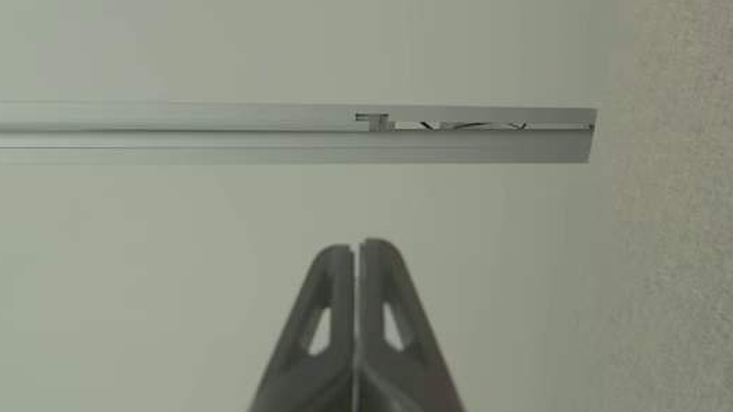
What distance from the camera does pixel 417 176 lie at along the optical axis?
751 mm

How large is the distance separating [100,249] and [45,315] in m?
0.122

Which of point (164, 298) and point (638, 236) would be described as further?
point (164, 298)

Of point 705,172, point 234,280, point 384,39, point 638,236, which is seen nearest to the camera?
point 705,172

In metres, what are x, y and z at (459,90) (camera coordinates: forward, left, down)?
(0.710, -0.095, -0.120)

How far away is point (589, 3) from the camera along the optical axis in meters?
0.673

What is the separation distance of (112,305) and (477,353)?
446mm

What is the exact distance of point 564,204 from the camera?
76.0 centimetres

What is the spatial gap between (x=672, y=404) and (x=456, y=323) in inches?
21.33

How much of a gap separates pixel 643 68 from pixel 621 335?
133 mm

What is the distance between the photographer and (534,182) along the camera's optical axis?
0.754m

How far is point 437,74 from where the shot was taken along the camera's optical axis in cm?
70.4

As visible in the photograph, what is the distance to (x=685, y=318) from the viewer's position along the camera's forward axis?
278 mm

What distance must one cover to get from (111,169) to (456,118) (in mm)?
382

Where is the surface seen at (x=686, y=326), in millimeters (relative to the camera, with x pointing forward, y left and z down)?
(275, -127, 48)

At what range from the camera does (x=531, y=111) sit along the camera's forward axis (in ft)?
2.355

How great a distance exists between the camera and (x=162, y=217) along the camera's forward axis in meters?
0.769

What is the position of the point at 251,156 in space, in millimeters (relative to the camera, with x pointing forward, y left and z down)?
(741, 127, -55)

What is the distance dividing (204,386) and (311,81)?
41.7 cm

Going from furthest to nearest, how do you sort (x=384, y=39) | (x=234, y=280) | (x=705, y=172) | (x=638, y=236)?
(x=234, y=280) → (x=384, y=39) → (x=638, y=236) → (x=705, y=172)

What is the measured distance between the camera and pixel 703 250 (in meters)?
0.265

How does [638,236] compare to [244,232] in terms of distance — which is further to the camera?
[244,232]

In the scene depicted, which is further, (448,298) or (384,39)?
(448,298)
